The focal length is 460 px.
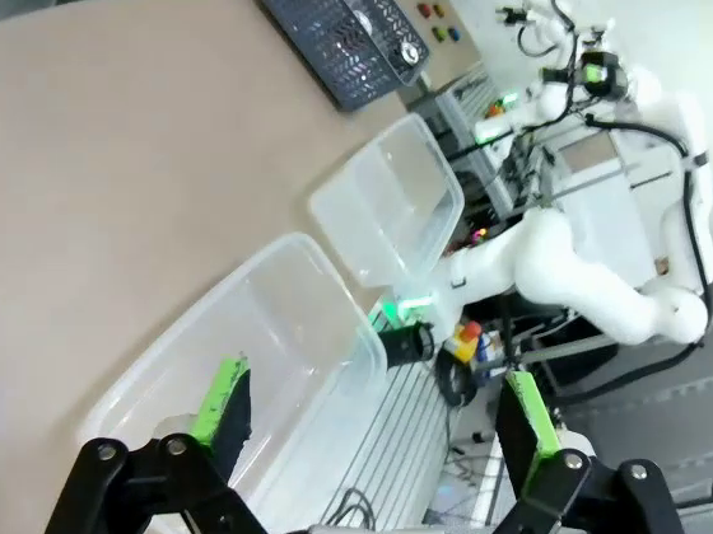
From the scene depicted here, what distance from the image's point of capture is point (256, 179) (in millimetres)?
610

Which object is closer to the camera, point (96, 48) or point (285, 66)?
point (96, 48)

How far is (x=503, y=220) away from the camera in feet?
6.611

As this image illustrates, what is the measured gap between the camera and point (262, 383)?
525 millimetres

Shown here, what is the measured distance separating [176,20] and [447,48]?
1.640 metres

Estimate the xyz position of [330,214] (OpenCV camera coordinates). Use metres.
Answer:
(-0.040, -0.081, 0.702)

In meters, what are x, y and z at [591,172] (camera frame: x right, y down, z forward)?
(1.131, -0.453, 1.995)

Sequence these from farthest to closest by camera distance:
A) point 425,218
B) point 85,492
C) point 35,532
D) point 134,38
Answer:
point 425,218 > point 134,38 > point 35,532 > point 85,492

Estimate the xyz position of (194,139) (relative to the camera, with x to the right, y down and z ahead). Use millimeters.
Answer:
(-204, -161, 543)

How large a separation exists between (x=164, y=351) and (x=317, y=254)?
0.196 m

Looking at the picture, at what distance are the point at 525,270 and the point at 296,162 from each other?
45.8cm

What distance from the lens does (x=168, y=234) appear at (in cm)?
48.1

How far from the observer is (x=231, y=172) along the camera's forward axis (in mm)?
577

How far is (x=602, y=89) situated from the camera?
2.250 feet

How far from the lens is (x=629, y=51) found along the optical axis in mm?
2121

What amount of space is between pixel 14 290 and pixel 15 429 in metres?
0.123

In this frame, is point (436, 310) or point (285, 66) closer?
point (285, 66)

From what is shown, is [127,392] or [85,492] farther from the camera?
[127,392]

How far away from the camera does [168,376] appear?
434mm

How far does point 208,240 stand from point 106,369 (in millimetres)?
197

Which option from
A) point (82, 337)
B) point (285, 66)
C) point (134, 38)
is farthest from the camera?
point (285, 66)

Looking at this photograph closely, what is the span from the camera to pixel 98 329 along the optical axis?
1.278ft

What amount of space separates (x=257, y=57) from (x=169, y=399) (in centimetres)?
53.9
